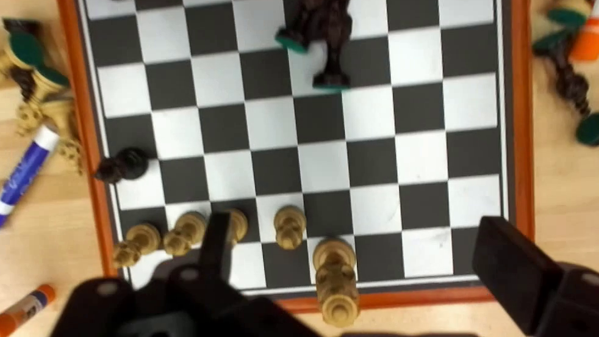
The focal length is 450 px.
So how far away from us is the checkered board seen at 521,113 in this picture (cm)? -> 37.0 centimetres
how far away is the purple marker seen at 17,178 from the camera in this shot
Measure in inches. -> 15.1 inches
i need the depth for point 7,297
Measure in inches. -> 16.4 inches
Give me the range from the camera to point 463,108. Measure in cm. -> 36.9 centimetres
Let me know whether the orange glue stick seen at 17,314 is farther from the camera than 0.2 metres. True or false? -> true
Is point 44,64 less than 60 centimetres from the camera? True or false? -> true
